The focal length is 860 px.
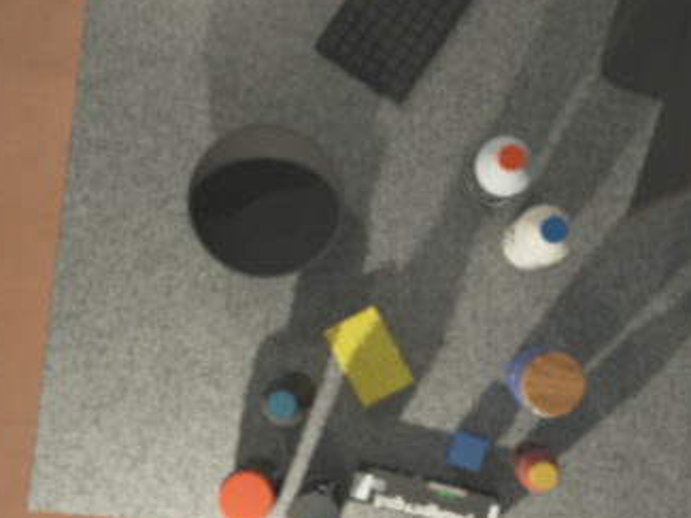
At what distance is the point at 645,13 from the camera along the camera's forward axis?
3.567ft

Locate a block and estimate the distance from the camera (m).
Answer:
[466, 449], 1.037 m

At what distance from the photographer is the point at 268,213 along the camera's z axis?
1.102 m

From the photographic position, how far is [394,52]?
109.3 cm

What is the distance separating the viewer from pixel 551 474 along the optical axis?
95.3cm

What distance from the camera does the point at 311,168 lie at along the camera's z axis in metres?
1.082

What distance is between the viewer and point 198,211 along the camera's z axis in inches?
41.71

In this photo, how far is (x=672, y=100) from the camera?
0.962 meters

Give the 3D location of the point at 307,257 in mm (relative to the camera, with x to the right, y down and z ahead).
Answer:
(-45, 0, 1061)

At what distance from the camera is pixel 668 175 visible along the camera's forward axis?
87.3cm

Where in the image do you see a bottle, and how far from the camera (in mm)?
(538, 236), 931 mm
